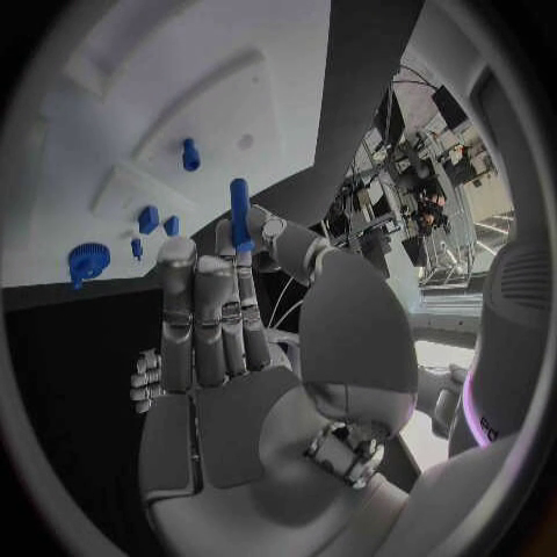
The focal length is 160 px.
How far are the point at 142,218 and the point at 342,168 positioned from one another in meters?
0.32

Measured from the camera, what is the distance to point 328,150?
19.0 centimetres

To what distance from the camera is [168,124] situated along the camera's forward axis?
0.07 metres

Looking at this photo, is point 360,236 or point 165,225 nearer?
point 165,225

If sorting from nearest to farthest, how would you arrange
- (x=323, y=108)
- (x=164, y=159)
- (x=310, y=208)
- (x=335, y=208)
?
1. (x=164, y=159)
2. (x=323, y=108)
3. (x=310, y=208)
4. (x=335, y=208)

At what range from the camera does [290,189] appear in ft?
0.87

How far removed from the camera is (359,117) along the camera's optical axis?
0.451ft

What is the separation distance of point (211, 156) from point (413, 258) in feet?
10.18

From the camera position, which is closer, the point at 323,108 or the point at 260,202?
the point at 323,108

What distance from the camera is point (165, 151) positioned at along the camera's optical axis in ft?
0.29

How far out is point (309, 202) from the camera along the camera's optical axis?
0.36 meters

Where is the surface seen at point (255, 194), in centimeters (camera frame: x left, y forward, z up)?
(2.9, 23.3, 10.6)

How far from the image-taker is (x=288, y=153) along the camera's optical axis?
0.17 metres

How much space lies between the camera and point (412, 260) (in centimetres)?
204.7

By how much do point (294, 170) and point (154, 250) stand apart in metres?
0.25

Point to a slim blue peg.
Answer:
(240,212)

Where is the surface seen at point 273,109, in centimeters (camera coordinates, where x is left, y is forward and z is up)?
(0.1, 10.2, 11.4)

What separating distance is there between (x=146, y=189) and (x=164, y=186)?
1.8 cm
